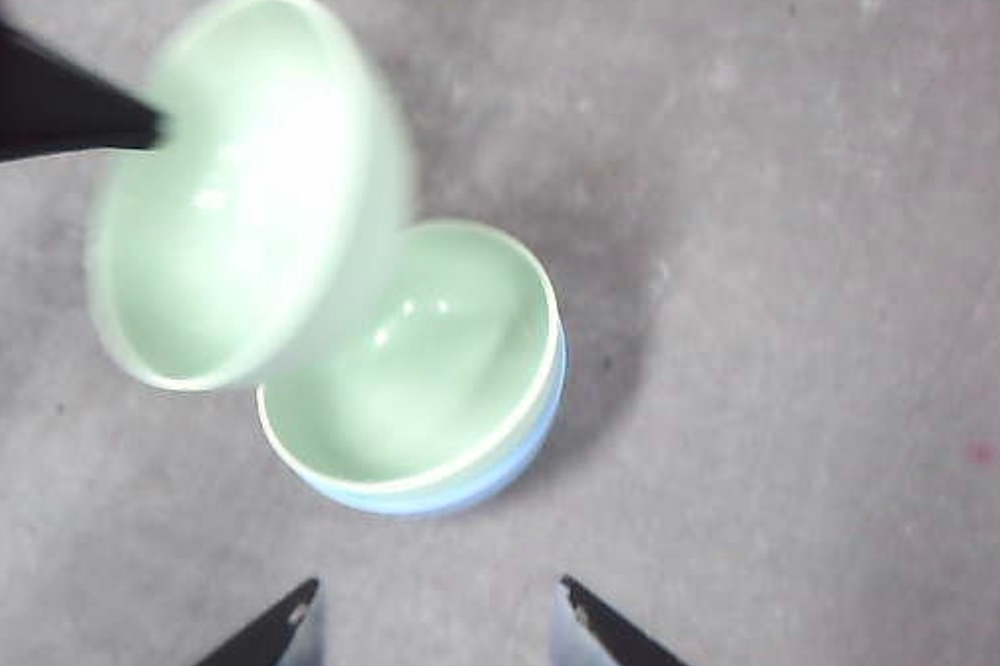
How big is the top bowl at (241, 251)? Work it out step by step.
Actual size ~ 13.2 cm
Edges: (182, 388), (335, 19)
Apparent size = sqrt((335 - 182)**2 + (388 - 19)**2) = 399 px
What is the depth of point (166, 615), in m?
0.431
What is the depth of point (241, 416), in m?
0.469
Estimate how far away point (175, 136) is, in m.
0.343
